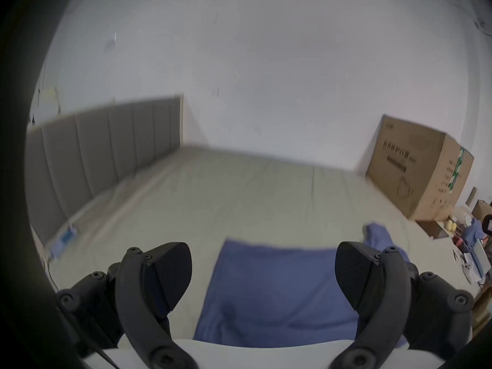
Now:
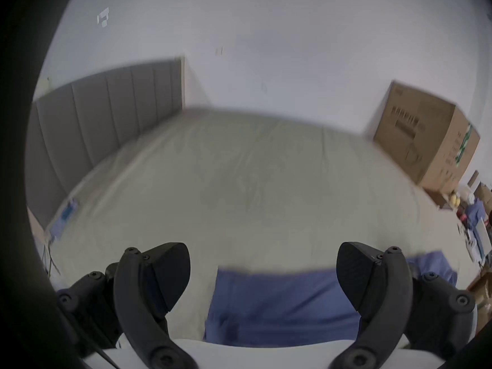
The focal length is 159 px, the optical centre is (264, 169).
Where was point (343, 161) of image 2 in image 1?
[328, 204]
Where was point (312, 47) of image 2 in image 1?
[303, 88]
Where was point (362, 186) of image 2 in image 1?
[345, 229]
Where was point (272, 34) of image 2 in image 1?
[265, 76]
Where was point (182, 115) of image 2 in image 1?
[179, 153]
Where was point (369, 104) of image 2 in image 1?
[360, 141]
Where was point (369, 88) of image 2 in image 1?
[359, 124]
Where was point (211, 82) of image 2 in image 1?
[208, 121]
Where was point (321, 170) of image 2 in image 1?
[304, 215]
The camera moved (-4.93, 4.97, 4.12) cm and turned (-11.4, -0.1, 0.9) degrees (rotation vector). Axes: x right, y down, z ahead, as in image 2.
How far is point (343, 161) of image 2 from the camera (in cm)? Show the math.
In image 1: (328, 204)
Lens distortion: too large to triangulate
Depth by eye: about 60.6 cm
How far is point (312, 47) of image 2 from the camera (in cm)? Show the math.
In image 1: (303, 88)
Lens distortion: too large to triangulate
Depth by eye: about 78.3 cm
